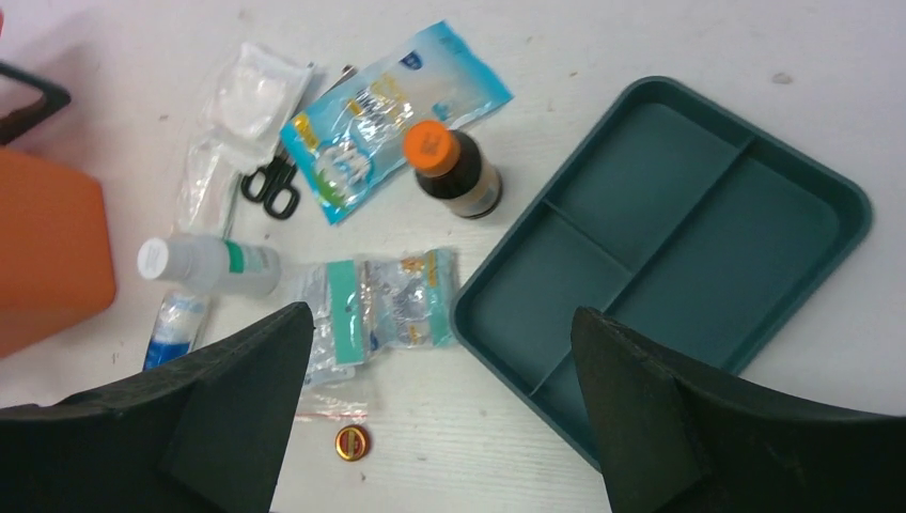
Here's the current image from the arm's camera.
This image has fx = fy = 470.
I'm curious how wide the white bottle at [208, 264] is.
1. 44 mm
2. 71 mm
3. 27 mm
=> 1. 44 mm
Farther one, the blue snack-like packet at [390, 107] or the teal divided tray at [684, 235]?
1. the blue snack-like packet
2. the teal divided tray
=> 1. the blue snack-like packet
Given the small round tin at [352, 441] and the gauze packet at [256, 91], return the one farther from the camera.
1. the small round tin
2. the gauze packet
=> 2. the gauze packet
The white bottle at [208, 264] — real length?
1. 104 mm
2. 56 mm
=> 1. 104 mm
